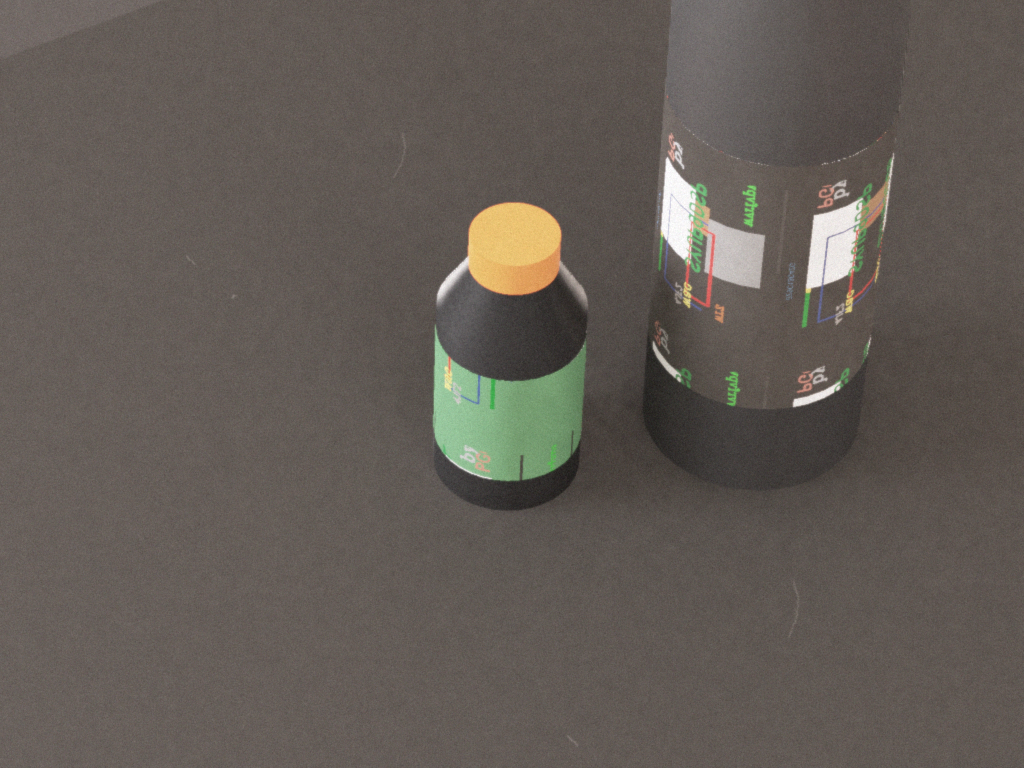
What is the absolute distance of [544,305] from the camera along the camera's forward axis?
1341 millimetres

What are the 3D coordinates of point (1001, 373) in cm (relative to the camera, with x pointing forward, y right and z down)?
(144.7, 17.3, -0.4)

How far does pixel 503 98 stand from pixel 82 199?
165 mm

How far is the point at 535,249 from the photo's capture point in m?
1.332

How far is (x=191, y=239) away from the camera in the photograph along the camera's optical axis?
1.484 meters

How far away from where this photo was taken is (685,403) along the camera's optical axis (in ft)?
4.554

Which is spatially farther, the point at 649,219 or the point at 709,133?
the point at 649,219

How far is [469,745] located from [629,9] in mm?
373

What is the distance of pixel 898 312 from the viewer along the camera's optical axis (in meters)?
1.468

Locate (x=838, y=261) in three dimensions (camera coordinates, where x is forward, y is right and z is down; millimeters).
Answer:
(1335, 106, -40)

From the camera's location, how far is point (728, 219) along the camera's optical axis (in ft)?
4.328

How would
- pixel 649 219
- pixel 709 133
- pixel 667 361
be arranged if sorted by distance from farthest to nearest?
1. pixel 649 219
2. pixel 667 361
3. pixel 709 133

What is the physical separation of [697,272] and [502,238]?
0.065 meters

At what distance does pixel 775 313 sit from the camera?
1344 millimetres

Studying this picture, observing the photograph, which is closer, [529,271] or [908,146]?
[529,271]

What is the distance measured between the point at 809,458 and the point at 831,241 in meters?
0.103

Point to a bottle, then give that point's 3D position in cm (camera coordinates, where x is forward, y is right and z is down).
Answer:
(509, 364), at (134.4, -0.1, -0.6)

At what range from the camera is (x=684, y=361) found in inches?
54.15
